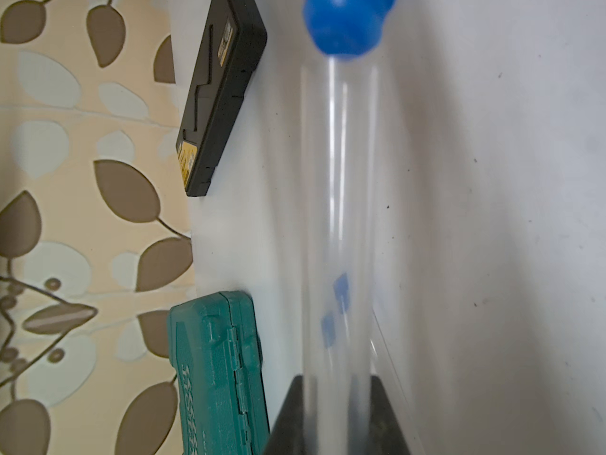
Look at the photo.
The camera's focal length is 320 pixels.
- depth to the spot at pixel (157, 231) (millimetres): 545
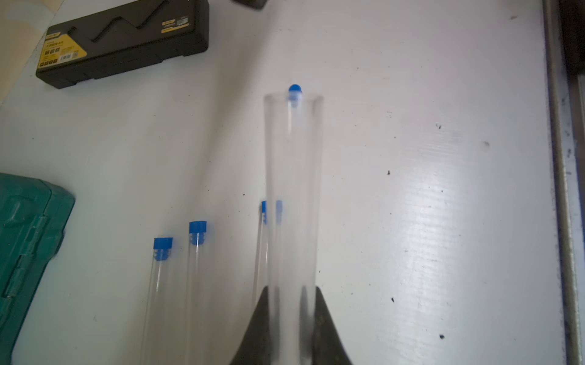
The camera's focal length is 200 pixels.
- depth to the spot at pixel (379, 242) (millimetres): 180
